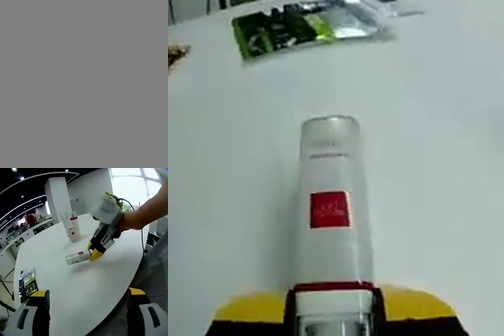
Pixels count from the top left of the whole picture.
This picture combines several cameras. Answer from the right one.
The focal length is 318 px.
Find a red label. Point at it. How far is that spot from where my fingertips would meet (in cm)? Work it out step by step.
Where the fingertips would meet: at (360, 280), depth: about 12.8 cm
Red label: at (332, 212), depth: about 11.9 cm
Ahead = object depth - fingertip depth = 11.9 - 12.8 = -0.9 cm
Right of the fingertips: about -1.2 cm
Down from the fingertips: about -3.2 cm
Total distance = sqrt(ahead^2 + right^2 + down^2) = sqrt((-0.9)^2 + (-1.2)^2 + (-3.2)^2) = 3.5 cm
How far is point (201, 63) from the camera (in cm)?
27.7
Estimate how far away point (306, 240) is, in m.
0.113
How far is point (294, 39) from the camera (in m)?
0.297
